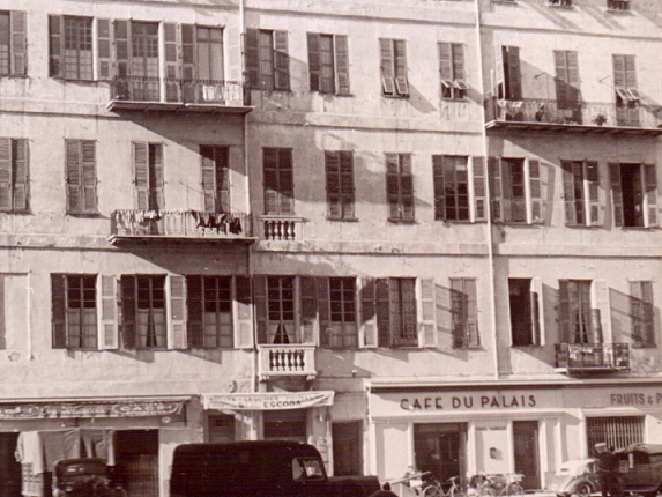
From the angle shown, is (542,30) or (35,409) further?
(542,30)

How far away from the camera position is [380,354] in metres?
34.8

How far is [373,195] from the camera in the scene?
35358 mm

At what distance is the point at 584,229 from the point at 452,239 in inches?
179

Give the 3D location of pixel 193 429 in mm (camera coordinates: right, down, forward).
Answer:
(-3817, 5021, 32780)

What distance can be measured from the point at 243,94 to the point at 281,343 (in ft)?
23.6

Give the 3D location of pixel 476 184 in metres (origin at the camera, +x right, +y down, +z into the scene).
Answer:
(4.46, -1.97, 36.44)

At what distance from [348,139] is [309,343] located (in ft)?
20.4

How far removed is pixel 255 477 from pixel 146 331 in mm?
11302

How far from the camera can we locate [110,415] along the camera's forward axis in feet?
104

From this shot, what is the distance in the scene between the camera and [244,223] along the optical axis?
33.4 meters

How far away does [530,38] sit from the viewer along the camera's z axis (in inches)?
1485

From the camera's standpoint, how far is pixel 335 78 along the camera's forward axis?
35.4m

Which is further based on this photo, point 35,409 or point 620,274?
point 620,274

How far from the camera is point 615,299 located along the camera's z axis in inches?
1478

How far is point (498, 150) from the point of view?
3683cm

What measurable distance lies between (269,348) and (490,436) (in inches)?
289

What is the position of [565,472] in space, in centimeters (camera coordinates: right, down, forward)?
(672, 641, 3410)

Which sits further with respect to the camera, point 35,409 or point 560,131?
point 560,131

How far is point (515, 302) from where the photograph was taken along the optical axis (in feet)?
120

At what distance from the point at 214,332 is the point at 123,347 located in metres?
2.64
